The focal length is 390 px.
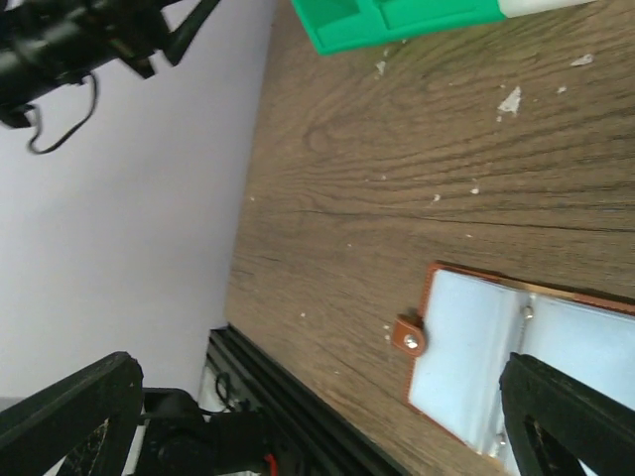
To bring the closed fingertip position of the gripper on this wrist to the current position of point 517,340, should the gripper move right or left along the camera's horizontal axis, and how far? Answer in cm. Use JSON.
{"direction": "right", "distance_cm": 10.7}

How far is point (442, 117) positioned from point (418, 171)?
43mm

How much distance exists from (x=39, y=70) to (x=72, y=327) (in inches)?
18.14

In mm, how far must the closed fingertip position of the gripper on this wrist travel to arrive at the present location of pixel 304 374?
333

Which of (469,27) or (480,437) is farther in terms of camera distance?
(469,27)

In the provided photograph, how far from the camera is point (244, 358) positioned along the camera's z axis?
0.573 m

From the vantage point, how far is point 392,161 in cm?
33.7

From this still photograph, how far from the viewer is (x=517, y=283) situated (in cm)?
22.1

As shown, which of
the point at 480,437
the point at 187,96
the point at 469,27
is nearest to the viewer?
the point at 480,437

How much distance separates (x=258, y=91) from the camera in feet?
2.303

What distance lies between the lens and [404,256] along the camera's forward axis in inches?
12.09

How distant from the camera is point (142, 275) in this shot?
661 millimetres

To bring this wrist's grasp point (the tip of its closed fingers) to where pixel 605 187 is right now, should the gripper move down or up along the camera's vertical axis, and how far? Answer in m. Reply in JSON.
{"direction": "up", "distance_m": 0.059}

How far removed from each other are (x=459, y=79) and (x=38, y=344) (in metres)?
0.682

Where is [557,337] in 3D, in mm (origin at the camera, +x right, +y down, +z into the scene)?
(121, 50, 192)

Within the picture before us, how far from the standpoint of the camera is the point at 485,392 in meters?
0.219

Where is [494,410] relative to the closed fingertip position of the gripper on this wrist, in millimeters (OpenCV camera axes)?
(99, 62, 119)

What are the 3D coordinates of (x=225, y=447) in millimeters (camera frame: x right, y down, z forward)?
(-94, 219, 401)

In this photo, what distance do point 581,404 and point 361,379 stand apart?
10.85 inches

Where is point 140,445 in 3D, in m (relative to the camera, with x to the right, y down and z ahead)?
(-0.161, 0.191, 0.352)

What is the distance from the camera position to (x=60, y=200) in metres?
0.595

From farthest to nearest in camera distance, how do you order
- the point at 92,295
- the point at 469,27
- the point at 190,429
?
the point at 92,295 > the point at 190,429 > the point at 469,27

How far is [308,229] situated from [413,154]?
17.2cm

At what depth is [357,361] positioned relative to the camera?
13.28 inches

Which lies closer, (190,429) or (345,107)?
(190,429)

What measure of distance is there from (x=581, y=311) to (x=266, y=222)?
0.433 metres
